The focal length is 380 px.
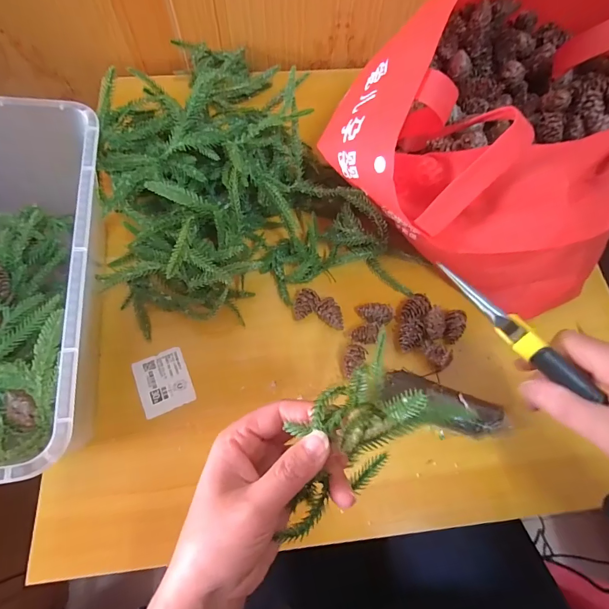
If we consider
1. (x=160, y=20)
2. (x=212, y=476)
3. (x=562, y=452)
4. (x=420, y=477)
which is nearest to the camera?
(x=212, y=476)

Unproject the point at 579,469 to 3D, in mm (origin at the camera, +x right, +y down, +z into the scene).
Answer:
(219, 132, 303)

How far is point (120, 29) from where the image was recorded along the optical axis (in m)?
0.50

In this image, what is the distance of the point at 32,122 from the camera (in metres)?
0.49

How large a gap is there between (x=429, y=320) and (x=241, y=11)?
1.524ft

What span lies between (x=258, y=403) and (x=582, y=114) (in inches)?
16.45

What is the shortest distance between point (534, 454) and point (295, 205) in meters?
0.35

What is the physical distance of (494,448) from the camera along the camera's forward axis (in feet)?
1.12

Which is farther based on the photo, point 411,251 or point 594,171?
point 411,251

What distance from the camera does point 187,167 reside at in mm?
377

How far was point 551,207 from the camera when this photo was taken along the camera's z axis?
290 mm

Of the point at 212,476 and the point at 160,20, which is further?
the point at 160,20

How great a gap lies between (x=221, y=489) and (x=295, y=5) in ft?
1.86

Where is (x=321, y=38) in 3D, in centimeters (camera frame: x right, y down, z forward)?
(2.4, -37.2, 53.1)

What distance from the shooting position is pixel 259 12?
498 millimetres

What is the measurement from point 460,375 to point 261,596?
0.32 m

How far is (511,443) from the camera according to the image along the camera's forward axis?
1.094ft

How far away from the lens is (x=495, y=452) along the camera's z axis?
34.1 cm

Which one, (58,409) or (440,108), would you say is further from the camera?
(440,108)

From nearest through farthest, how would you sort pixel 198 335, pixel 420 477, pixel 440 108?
pixel 440 108
pixel 420 477
pixel 198 335

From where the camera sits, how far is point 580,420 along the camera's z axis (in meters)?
0.22

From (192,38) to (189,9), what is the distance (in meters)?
0.03

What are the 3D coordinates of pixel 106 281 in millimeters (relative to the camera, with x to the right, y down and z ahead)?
(-181, -21, 346)
